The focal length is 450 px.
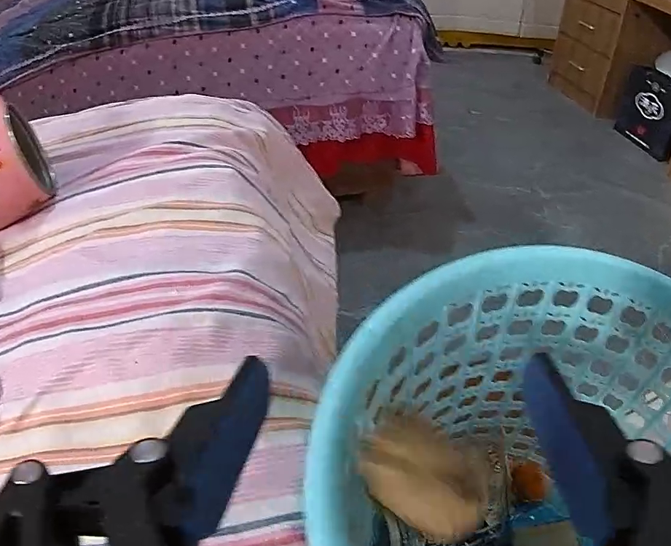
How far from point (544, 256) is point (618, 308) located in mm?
63

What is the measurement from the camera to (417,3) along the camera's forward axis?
774 mm

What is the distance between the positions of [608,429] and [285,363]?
0.500 ft

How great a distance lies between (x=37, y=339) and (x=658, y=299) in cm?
33.7

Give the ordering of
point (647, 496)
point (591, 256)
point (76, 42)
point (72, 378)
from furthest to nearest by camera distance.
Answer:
1. point (76, 42)
2. point (591, 256)
3. point (72, 378)
4. point (647, 496)

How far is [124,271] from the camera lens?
21.8 cm

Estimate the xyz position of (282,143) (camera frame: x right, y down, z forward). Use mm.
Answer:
(-53, -123, 419)

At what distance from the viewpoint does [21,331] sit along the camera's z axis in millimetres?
193

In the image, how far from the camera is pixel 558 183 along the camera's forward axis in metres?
1.194

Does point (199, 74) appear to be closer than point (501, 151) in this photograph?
Yes

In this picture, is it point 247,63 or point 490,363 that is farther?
point 247,63

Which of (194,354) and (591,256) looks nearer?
(194,354)

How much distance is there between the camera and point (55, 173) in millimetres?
294

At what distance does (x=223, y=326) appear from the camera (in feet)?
0.665

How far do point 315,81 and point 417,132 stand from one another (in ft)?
0.759

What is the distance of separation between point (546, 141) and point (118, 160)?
1.446 m

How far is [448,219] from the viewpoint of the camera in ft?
3.472

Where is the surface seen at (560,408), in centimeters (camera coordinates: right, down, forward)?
(4.7, 2.9, 8.4)

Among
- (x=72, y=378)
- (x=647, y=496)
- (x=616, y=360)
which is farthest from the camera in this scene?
(x=616, y=360)

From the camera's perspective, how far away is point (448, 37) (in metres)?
2.115

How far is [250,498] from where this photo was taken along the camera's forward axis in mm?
147

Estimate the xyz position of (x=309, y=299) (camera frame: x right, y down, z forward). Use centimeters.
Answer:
(-1.8, 1.8, 30.5)

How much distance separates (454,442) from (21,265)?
32.3 centimetres
